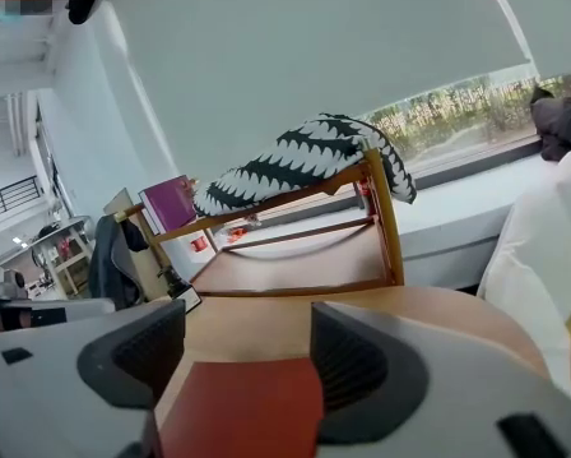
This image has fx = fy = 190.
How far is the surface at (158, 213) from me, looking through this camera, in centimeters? The range from the camera to the surface at (158, 213) is 49.8cm.
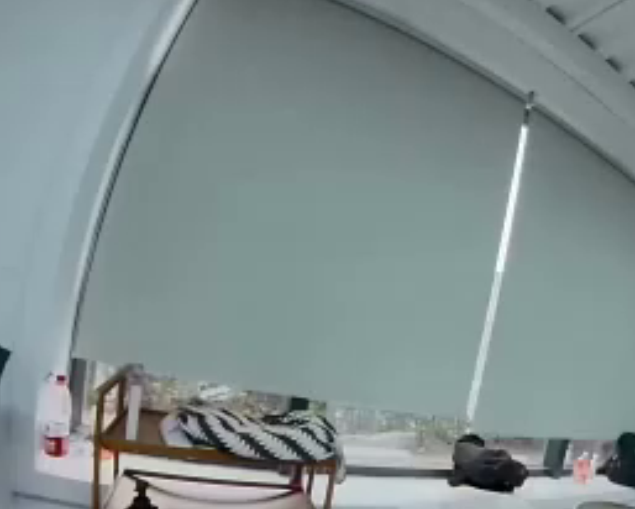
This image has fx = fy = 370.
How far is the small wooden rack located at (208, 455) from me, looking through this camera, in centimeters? The range from the camera to the small wooden rack located at (208, 455) is 91.1cm.
